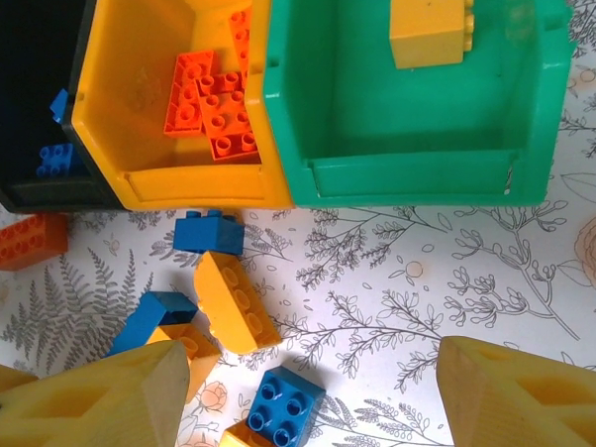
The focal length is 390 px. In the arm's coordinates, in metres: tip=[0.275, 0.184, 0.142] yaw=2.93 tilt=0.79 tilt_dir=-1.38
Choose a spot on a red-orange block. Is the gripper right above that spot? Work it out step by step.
Red-orange block: pixel (35, 239)
Going straight down, the gripper lands at: (398, 333)
Gap right in the image ≈ -0.266 m
Gap up in the image ≈ 0.070 m
Image right, in the arm's axes = (cos(yaw), sin(yaw)) = (cos(2.93), sin(2.93)) = (-0.978, 0.210)
Image up, in the arm's axes = (-sin(yaw), cos(yaw)) = (-0.210, -0.978)
Move = gap right · image right + gap up · image up = -0.266 · (-0.978, 0.210) + 0.070 · (-0.210, -0.978) = (0.245, -0.124) m
Target = tip + move = (0.275, 0.184) + (0.245, -0.124) = (0.520, 0.060) m
Distance to move = √(0.245² + (-0.124)²) = 0.275 m
Lined up (within 0.02 m)? 0.275 ≥ 0.02, so no
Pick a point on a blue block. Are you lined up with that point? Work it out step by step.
Blue block: pixel (216, 233)
Going straight down, the gripper lands at: (398, 333)
Gap right in the image ≈ -0.095 m
Gap up in the image ≈ 0.057 m
Image right, in the arm's axes = (cos(yaw), sin(yaw)) = (cos(2.93), sin(2.93)) = (-0.978, 0.210)
Image up, in the arm's axes = (-sin(yaw), cos(yaw)) = (-0.210, -0.978)
Move = gap right · image right + gap up · image up = -0.095 · (-0.978, 0.210) + 0.057 · (-0.210, -0.978) = (0.081, -0.076) m
Target = tip + move = (0.275, 0.184) + (0.081, -0.076) = (0.356, 0.108) m
Distance to move = √(0.081² + (-0.076)²) = 0.111 m
Lined up (within 0.02 m)? 0.111 ≥ 0.02, so no
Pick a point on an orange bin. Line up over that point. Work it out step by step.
Orange bin: pixel (153, 16)
Going straight down, the gripper lands at: (398, 333)
Gap right in the image ≈ -0.141 m
Gap up in the image ≈ 0.211 m
Image right, in the arm's axes = (cos(yaw), sin(yaw)) = (cos(2.93), sin(2.93)) = (-0.978, 0.210)
Image up, in the arm's axes = (-sin(yaw), cos(yaw)) = (-0.210, -0.978)
Move = gap right · image right + gap up · image up = -0.141 · (-0.978, 0.210) + 0.211 · (-0.210, -0.978) = (0.094, -0.236) m
Target = tip + move = (0.275, 0.184) + (0.094, -0.236) = (0.369, -0.052) m
Distance to move = √(0.094² + (-0.236)²) = 0.254 m
Lined up before moving (within 0.02 m)? 0.254 ≥ 0.02, so no
